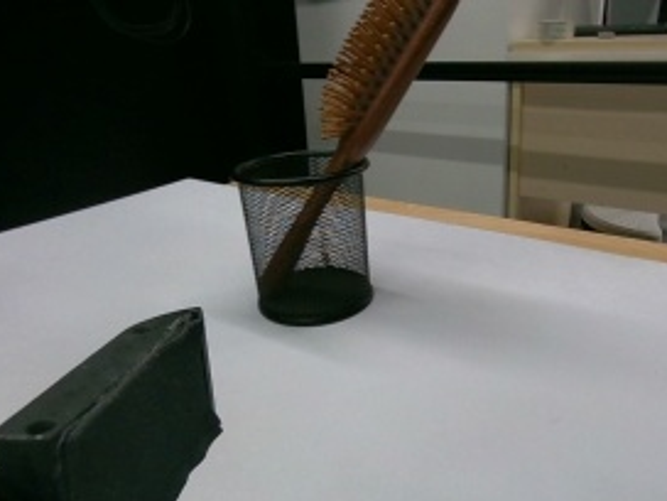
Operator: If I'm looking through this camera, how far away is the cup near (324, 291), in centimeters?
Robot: Around 35.0 cm.
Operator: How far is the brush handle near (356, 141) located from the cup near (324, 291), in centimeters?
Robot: Around 9.8 cm.
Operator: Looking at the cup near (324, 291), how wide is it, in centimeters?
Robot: Around 7.7 cm.
